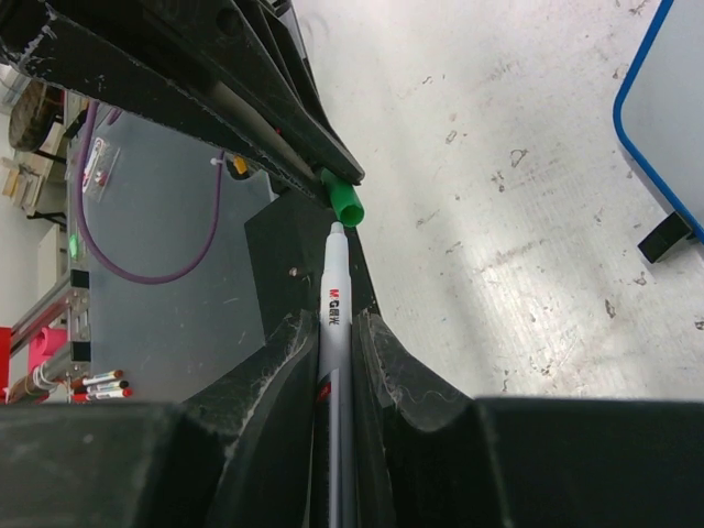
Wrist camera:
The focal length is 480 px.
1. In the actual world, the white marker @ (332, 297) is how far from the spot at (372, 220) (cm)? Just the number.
27.0
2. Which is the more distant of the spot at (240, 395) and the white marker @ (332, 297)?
white marker @ (332, 297)
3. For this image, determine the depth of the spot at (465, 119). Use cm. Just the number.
37.5
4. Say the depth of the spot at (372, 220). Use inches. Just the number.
16.4
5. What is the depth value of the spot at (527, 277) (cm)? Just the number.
32.2
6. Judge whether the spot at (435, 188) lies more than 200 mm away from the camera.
Yep.
